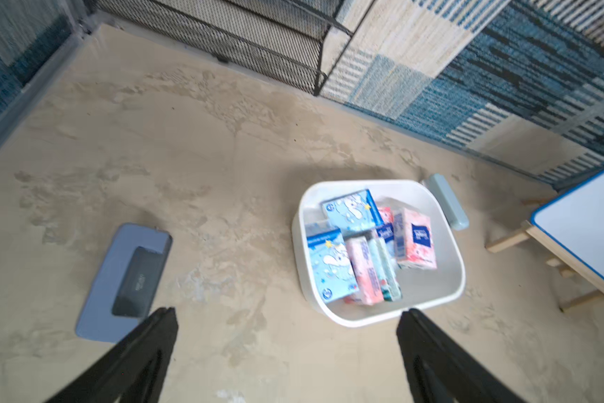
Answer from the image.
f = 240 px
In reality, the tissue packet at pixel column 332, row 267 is 4.8cm wide.
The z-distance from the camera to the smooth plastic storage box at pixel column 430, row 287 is 33.8cm.
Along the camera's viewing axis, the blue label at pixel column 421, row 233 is 34.8cm out.
